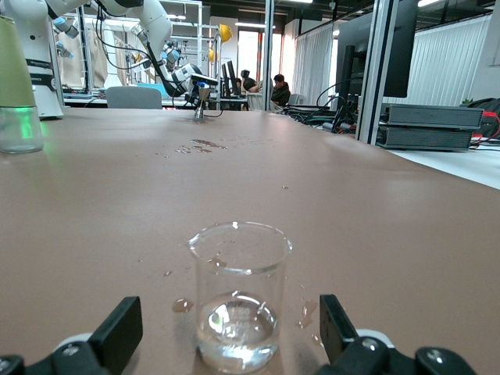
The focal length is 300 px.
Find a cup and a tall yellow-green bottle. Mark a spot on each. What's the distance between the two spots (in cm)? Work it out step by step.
Cup: pixel (240, 257), depth: about 25.4 cm
Tall yellow-green bottle: pixel (19, 123), depth: about 55.5 cm
Offset in the image plane: about 45.7 cm
Depth offset = 55.5 - 25.4 = 30.1 cm
Total distance = sqrt(offset in the image plane^2 + depth offset^2) = sqrt(45.7^2 + 30.1^2) = 54.7 cm
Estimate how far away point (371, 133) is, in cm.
76.0
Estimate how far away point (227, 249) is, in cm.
26.5
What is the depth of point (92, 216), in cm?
31.4
